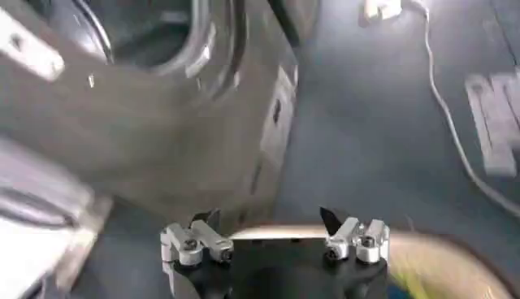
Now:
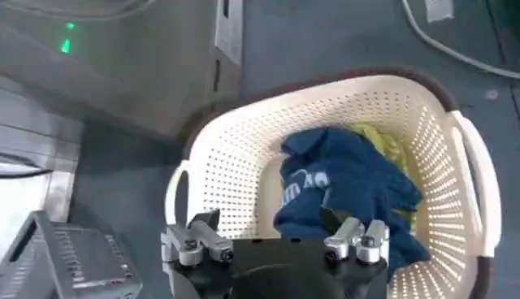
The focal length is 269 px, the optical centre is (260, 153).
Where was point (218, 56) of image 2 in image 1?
[262, 160]
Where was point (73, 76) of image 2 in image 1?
[122, 172]
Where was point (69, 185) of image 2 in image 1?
[89, 245]
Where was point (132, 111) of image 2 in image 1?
[166, 207]
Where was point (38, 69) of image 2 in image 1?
[94, 163]
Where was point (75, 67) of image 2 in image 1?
[126, 163]
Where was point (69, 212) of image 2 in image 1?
[79, 275]
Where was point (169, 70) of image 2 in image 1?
[211, 170]
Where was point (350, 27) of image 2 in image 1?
[398, 155]
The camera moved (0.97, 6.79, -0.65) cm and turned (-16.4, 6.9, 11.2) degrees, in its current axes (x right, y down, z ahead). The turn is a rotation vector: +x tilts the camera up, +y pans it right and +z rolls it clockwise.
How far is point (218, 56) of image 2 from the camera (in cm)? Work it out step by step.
Match in image 1: (262, 160)
Lens distortion: small
With the camera's turn undone = (262, 160) rotated by (16.4, -6.9, -11.2) degrees = (223, 84)
Shift in y = 84 - 56 = 28 px
Pixels from centre = 84 - 153 = -69 px
Depth = (focal length * move down - pixels from centre * move ahead) / shift = (269 * 6.79 - (-69) * (-0.65)) / 28 = (1826.51 - 44.85) / 28 = 1781.66 / 28 = 63.6 cm
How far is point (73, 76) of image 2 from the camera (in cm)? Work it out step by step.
Match in image 1: (122, 172)
Lens distortion: small
With the camera's turn undone = (122, 172) rotated by (16.4, -6.9, -11.2) degrees = (76, 125)
Shift in y = 125 - 76 = 49 px
Pixels from centre = 125 - 153 = -28 px
Depth = (focal length * move down - pixels from centre * move ahead) / shift = (269 * 6.79 - (-28) * (-0.65)) / 49 = (1826.51 - 18.2) / 49 = 1808.31 / 49 = 36.9 cm
